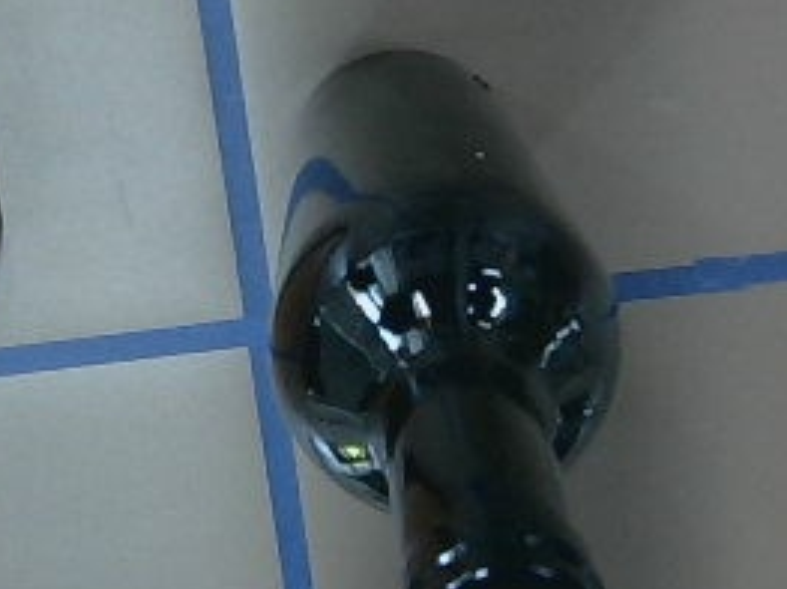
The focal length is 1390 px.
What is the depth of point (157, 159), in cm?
43.4
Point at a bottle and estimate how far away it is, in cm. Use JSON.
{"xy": [444, 312], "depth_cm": 26.4}
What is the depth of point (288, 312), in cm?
28.6
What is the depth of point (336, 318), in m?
0.273
